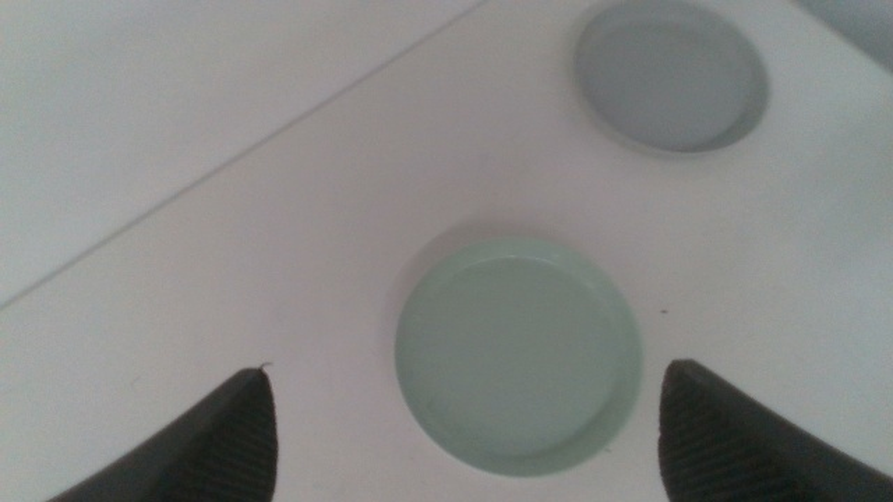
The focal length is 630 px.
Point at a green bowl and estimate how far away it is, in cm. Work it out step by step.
Location: (516, 353)
Edges: (395, 356), (641, 356)
Span in pixels = 641 − 395 = 246 px
Actual span ≈ 18.6 cm
Depth = focal length × actual span ÷ span in pixels = 630 × 18.6 ÷ 246 = 47.6 cm
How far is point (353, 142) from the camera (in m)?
0.577
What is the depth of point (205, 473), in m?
0.090
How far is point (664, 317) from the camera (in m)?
0.510
